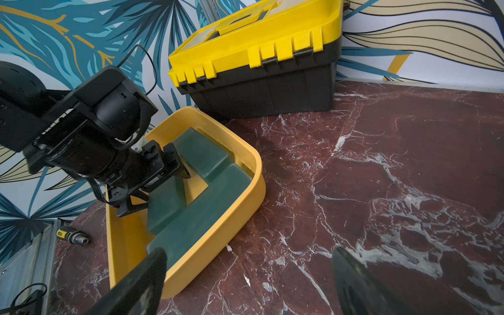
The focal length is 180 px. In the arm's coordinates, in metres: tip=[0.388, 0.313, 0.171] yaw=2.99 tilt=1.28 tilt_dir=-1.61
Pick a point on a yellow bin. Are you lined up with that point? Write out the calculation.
Yellow bin: pixel (128, 236)
Going straight down, the gripper lands at: (296, 304)
Error right in the picture ≈ -0.260 m
Error up in the picture ≈ 0.088 m
Picture right, in the arm's axes = (cos(yaw), sin(yaw)) = (cos(2.99), sin(2.99)) = (-0.989, 0.151)
Picture up, in the arm's axes = (-sin(yaw), cos(yaw)) = (-0.151, -0.989)
Move = error right × picture right + error up × picture up = -0.260 × (-0.989, 0.151) + 0.088 × (-0.151, -0.989) = (0.244, -0.126) m
Target = tip + move = (0.388, 0.313) + (0.244, -0.126) = (0.632, 0.187) m
Length of the move = √(0.244² + (-0.126)²) = 0.275 m
Lined up (within 0.02 m)? 0.275 ≥ 0.02, so no
